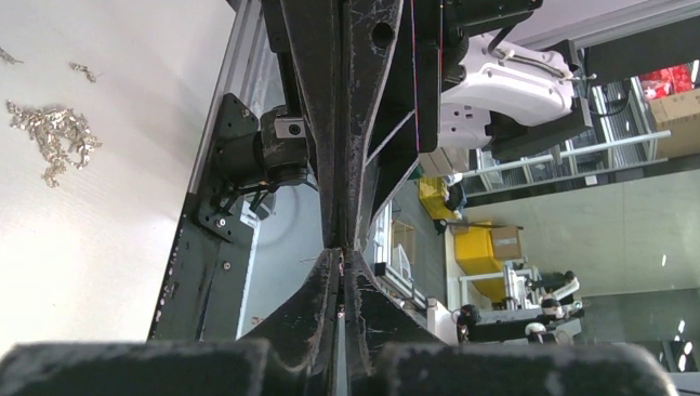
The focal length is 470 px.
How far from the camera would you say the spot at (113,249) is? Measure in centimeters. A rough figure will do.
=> Around 44 cm.
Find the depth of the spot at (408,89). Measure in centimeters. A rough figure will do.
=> Around 20 cm.
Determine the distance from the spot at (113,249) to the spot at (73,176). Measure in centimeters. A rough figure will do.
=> Around 8 cm.
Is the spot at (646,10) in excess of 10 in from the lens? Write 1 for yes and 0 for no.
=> 1
